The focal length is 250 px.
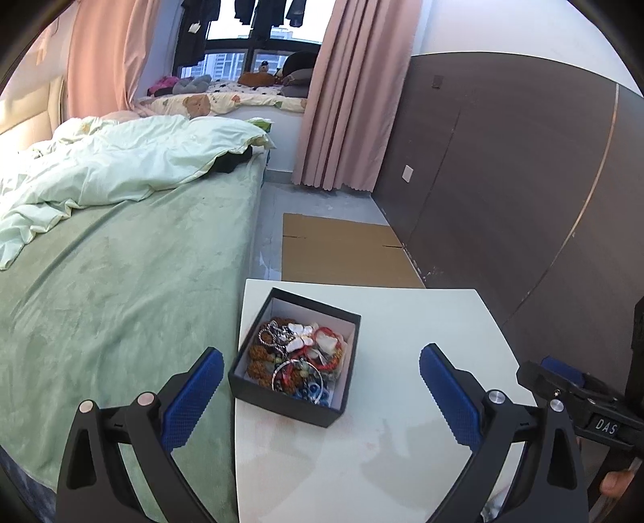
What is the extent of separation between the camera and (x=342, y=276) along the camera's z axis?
110.8cm

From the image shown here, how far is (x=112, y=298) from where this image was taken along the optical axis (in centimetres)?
26.6

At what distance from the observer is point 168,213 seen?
0.45 m

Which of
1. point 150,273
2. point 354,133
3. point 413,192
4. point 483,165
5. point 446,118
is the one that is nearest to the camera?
point 150,273

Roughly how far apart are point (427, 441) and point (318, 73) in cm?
169.0

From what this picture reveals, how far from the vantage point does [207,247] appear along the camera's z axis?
399 mm

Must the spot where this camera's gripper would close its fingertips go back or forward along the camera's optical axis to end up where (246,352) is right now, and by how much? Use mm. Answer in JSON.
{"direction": "forward", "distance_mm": 95}

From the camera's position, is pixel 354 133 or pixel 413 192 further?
pixel 354 133

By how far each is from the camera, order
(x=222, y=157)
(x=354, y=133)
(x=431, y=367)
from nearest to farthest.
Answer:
1. (x=431, y=367)
2. (x=222, y=157)
3. (x=354, y=133)

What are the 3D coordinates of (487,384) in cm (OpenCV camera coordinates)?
(25.2, 16.6, 28.8)

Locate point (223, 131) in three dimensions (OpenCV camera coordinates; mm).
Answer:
(-311, -457, 644)

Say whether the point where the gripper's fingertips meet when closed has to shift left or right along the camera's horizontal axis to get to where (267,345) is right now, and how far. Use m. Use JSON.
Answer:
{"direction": "left", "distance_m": 0.056}

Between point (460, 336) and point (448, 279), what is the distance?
74.0 cm

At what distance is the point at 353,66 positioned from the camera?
3.592 ft

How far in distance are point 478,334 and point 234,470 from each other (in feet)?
1.36

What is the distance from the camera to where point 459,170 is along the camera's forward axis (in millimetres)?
915

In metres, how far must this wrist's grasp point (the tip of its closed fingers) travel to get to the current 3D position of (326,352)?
0.14

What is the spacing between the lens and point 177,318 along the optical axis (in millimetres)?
281

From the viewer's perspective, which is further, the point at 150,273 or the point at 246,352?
the point at 150,273

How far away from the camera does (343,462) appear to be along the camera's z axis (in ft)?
0.65

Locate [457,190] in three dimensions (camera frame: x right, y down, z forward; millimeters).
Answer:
(609, -382, 944)

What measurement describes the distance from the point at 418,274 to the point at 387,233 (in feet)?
1.25

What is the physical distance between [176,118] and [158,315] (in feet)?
3.63

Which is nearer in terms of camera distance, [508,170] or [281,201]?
[508,170]

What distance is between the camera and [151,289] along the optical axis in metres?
0.30

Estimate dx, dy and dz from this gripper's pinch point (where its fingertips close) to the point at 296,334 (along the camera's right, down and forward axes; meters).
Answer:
(-0.027, 0.030, 0.137)

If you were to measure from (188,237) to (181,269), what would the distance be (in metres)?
0.10
